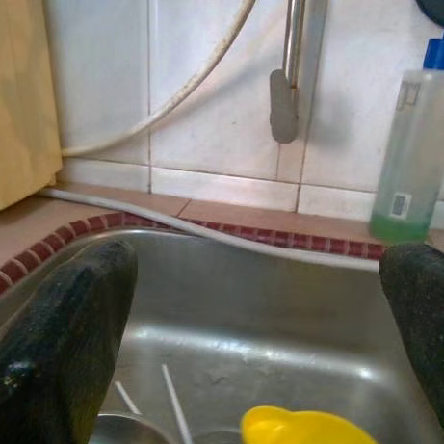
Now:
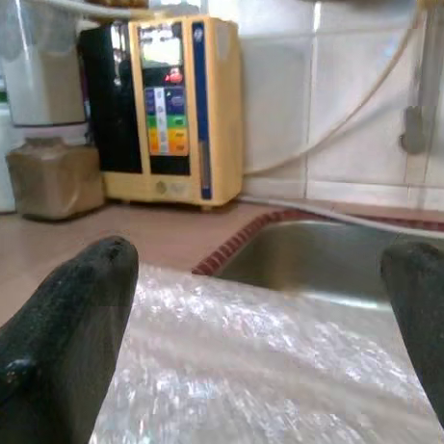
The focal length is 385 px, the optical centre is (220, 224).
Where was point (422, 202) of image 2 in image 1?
[298, 205]
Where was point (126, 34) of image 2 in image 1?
out of view
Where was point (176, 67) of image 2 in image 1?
out of view
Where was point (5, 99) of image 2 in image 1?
out of view
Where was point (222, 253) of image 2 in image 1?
out of view
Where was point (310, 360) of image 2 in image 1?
out of view
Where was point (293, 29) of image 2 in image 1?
out of view
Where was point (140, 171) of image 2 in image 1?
out of view
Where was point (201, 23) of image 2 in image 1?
out of view
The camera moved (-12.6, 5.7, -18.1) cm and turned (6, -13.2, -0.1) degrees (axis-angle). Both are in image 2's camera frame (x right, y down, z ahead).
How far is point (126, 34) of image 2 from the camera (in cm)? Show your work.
Same point in image 1: out of view, so can't triangulate
Depth ≈ 55.5 cm
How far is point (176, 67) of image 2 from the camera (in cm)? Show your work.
Same point in image 1: out of view, so can't triangulate
Depth ≈ 54.1 cm
